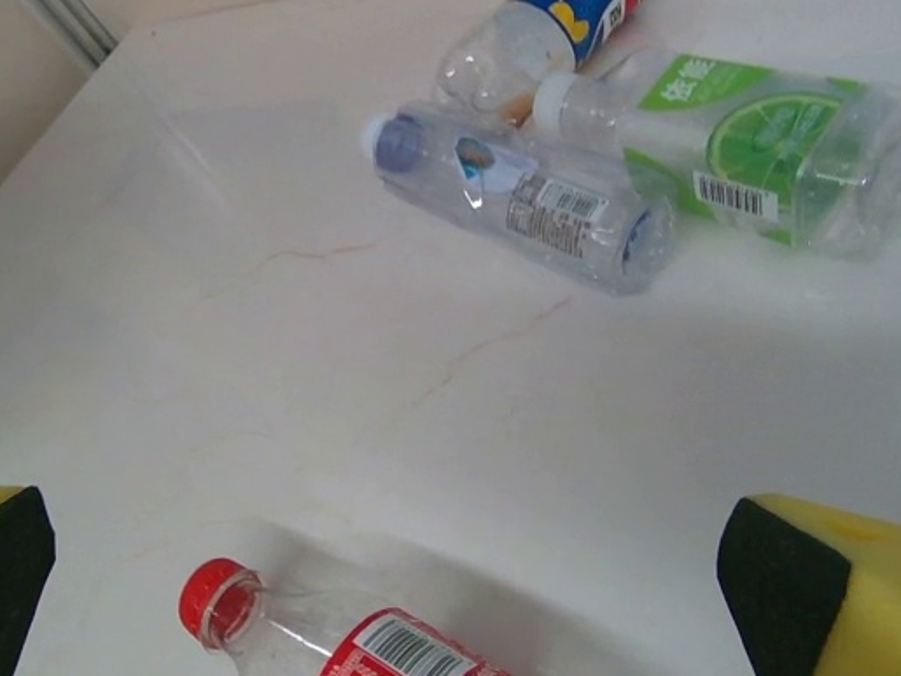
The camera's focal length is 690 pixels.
In this image, the closer of the blue-label bottle near [572, 0] and the red-label bottle near [342, 655] to the gripper's fingertips is the red-label bottle.
Relative to the green-label bottle near [746, 147], the gripper is on the left.
From the camera's view, relative to the blue-capped bottle near [529, 200], the red-label bottle near [342, 655] is on the left.
the on-screen vertical direction for getting the red-label bottle near [342, 655] to the blue-capped bottle near [529, 200] is up
